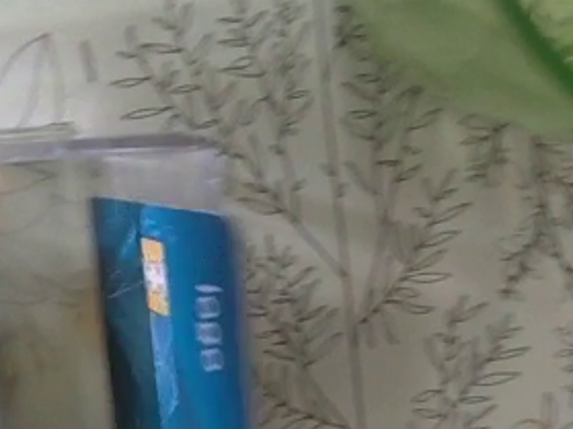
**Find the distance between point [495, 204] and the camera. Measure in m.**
0.181 m

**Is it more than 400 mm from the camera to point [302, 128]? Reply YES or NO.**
NO

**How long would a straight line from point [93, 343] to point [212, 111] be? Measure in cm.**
5.5 cm

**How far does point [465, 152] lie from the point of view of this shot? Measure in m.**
0.179 m

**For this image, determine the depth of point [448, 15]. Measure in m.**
0.099 m

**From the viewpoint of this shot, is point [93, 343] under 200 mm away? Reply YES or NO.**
YES

